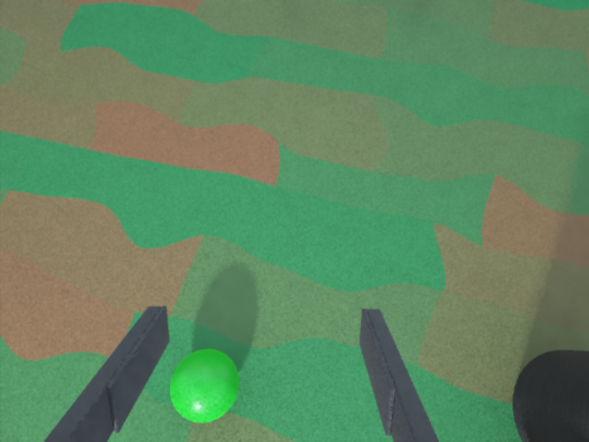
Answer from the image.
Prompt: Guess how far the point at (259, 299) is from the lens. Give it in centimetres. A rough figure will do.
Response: 25 cm.

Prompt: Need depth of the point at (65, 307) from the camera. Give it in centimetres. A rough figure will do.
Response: 25 cm from the camera.

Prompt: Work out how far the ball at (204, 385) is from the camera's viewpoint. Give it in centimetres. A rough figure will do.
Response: Approximately 20 cm.

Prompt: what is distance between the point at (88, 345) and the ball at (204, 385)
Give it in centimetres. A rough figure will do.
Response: Best guess: 10 cm.

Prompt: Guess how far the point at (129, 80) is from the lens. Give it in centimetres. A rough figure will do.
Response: I'd estimate 31 cm.

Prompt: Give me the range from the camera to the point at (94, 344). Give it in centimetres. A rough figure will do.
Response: Maybe 24 cm.

